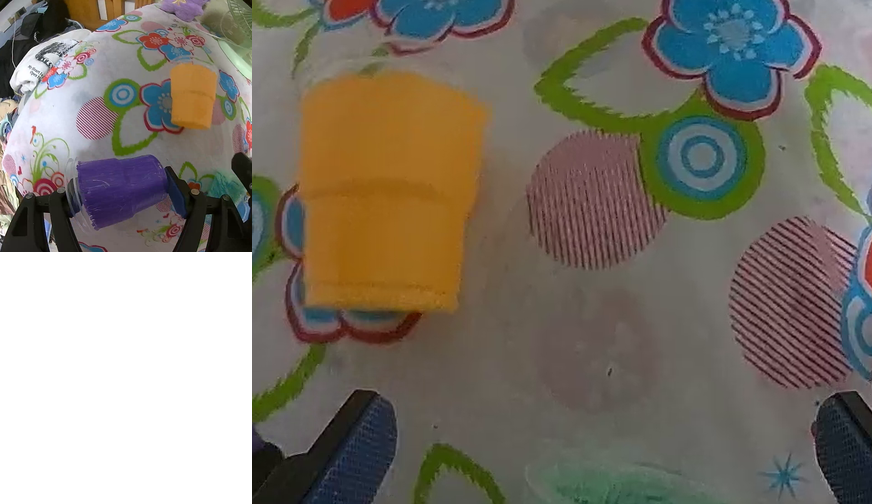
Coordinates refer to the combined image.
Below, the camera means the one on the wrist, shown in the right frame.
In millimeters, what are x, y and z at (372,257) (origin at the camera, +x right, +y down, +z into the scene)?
(-56, 2, 160)

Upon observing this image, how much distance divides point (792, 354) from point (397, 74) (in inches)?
6.43

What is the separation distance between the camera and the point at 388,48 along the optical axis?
24.7cm

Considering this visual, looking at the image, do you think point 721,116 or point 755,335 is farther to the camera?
point 721,116

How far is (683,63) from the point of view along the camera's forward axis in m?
0.227

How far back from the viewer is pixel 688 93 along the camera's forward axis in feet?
0.729

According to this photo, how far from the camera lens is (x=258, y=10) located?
0.269m

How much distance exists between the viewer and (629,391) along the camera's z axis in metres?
0.191

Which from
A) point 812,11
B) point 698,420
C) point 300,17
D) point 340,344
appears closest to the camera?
point 698,420

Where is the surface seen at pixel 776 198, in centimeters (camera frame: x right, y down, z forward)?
(8.3, -2.1, 20.5)

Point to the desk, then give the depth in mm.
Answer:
(610, 313), 199 mm

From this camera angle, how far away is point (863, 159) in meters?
0.206

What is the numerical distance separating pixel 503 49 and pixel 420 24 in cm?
4.7

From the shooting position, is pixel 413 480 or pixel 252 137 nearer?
pixel 413 480

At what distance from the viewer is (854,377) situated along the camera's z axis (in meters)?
0.182

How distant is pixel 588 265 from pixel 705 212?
4.8 cm

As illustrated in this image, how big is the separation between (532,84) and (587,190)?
5.5 centimetres

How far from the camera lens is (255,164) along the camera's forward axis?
236 mm
